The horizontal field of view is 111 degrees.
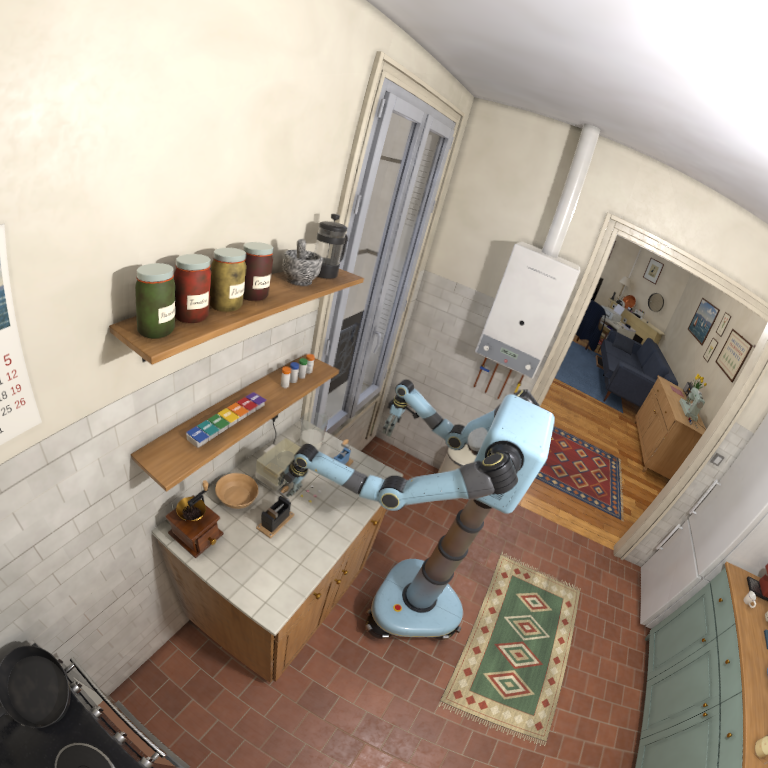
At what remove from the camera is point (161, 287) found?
0.724m

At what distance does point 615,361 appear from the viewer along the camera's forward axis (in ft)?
18.102

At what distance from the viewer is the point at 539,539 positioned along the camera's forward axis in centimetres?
278.4

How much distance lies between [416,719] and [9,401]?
84.80 inches

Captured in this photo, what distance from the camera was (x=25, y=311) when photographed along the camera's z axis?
55.8cm

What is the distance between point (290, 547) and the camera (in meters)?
1.322

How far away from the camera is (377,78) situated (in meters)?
1.148

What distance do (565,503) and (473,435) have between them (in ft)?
7.958

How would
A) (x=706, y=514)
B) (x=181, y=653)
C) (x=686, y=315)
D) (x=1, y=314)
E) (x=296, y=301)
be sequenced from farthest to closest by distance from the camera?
1. (x=686, y=315)
2. (x=706, y=514)
3. (x=181, y=653)
4. (x=296, y=301)
5. (x=1, y=314)

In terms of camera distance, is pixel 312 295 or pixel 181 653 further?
pixel 181 653

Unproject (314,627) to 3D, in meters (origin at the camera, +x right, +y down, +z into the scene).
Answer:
(-0.343, 1.203, 1.686)

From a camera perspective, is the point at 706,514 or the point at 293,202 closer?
the point at 293,202

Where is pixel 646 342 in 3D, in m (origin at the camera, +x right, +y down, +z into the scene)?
(4.610, -0.729, 5.892)

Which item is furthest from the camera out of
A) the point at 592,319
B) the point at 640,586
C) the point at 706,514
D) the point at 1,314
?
the point at 592,319

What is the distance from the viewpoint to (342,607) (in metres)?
2.023

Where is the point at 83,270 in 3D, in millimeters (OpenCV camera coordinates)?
(-642, -243, 654)

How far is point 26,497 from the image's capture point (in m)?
0.675

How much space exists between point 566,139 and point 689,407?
11.849 feet

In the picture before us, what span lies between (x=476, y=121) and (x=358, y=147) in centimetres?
128.4

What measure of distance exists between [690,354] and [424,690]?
226.90 inches

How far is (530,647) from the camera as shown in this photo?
1972mm

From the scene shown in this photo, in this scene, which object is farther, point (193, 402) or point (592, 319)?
point (592, 319)

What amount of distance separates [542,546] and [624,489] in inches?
61.08
